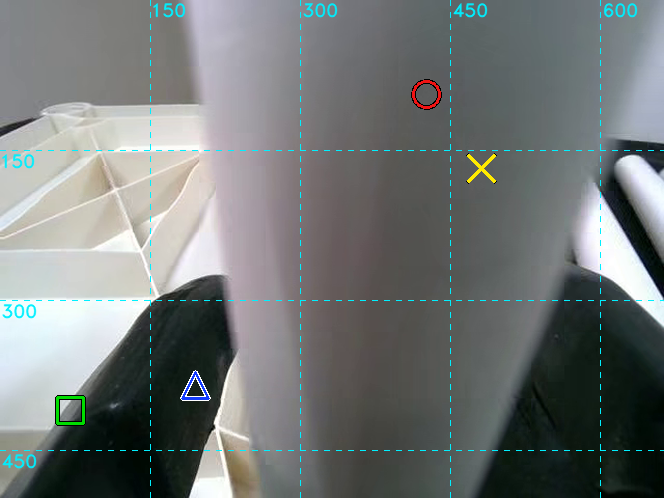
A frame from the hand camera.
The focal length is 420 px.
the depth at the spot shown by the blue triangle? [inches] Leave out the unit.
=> 2.6
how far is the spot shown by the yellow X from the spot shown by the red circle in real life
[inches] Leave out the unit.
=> 0.5
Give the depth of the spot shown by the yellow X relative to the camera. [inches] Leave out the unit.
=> 2.1
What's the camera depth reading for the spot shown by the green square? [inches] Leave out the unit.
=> 2.5
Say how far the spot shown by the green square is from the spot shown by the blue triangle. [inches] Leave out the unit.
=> 0.7
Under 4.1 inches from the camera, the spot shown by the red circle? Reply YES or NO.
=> YES.
